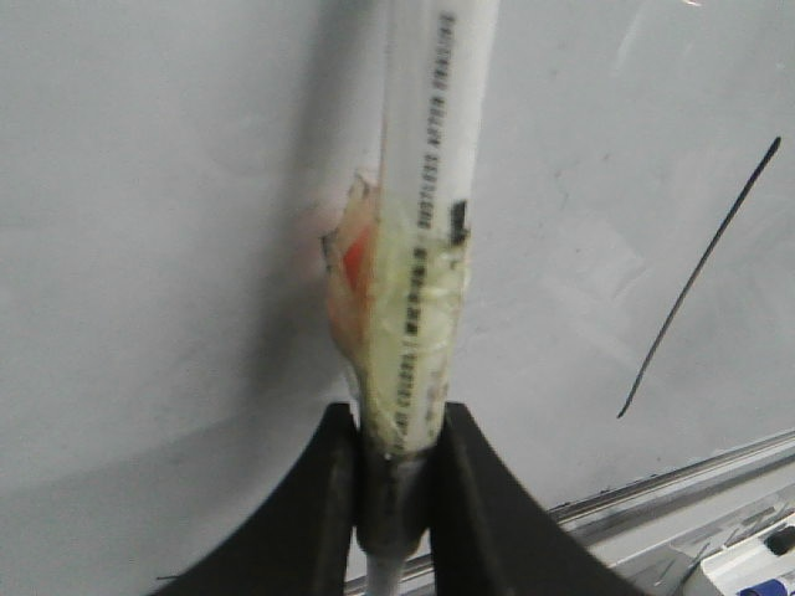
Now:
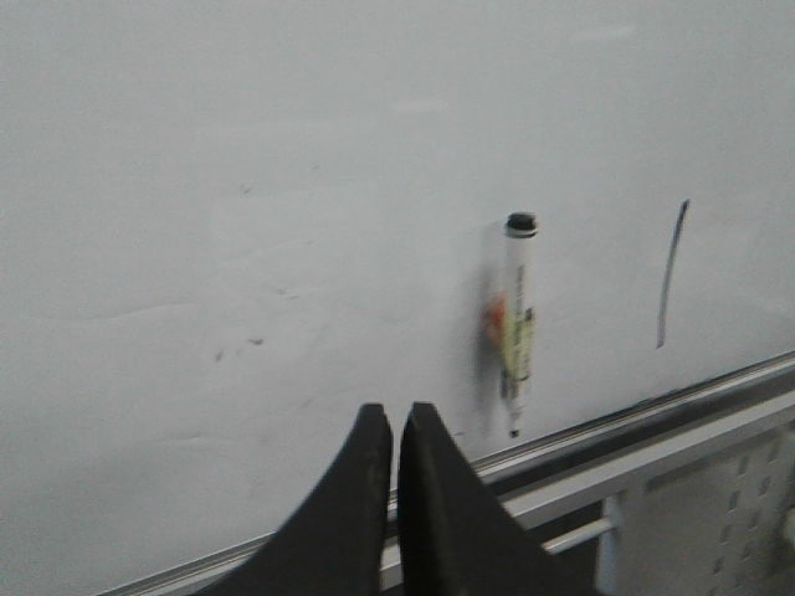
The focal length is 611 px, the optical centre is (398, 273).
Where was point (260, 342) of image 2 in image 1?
out of view
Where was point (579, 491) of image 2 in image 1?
out of view
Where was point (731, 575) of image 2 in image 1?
out of view
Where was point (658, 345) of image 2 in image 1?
[618, 415]
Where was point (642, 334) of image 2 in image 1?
[605, 390]
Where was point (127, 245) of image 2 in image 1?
out of view
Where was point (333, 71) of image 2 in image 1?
out of view
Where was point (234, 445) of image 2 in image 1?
out of view
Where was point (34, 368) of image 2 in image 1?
out of view
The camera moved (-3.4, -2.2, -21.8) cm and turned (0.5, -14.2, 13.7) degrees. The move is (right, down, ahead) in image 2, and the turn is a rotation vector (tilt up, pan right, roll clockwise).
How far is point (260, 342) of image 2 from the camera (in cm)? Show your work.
Same point in image 1: out of view, so can't triangulate
Depth ≈ 28.2 cm
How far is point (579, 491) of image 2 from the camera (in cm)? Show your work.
Same point in image 1: out of view, so can't triangulate
Depth ≈ 42.5 cm
